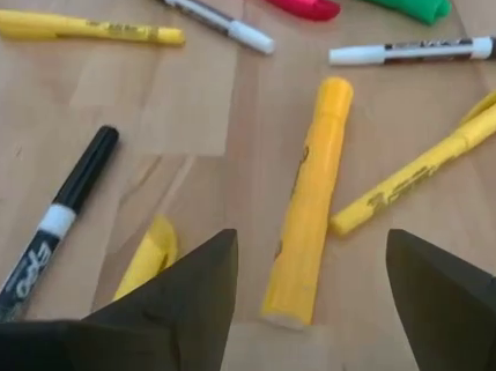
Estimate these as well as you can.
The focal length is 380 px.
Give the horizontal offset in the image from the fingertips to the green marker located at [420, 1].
Around 3 in to the right.
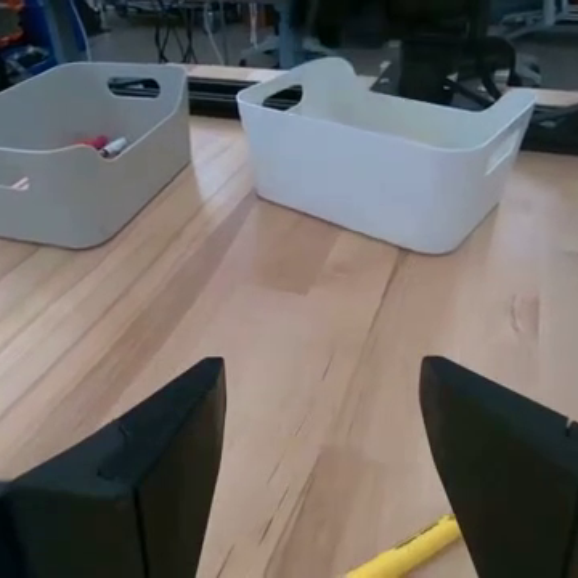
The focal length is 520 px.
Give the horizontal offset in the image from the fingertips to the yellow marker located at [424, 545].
Around 2 in to the right.
